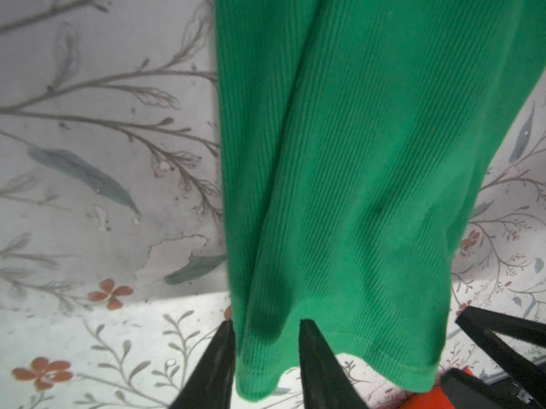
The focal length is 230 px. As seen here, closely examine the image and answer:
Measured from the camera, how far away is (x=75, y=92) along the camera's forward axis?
2.68 inches

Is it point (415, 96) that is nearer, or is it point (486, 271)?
point (415, 96)

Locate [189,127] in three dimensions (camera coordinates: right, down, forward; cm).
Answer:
(-3.0, -2.6, 8.1)

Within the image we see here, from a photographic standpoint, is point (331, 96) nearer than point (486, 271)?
Yes

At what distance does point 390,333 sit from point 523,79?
0.445 ft

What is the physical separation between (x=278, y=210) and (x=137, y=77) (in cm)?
6.2

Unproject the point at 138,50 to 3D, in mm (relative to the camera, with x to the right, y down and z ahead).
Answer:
(-41, -44, 69)

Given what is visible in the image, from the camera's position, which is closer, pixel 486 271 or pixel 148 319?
pixel 148 319

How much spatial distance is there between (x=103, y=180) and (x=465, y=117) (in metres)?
0.139

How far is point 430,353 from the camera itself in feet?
0.412

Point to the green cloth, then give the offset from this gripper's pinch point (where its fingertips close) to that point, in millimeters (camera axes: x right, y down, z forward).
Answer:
(351,160), offset (33, -67, -4)

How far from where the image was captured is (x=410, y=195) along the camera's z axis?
9.9 centimetres

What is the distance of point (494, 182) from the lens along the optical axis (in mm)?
147

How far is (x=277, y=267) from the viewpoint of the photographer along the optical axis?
0.095 metres

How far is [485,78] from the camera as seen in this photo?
3.47 inches

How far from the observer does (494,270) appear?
0.191 m

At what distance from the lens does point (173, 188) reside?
0.088m

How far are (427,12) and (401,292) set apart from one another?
0.113 m
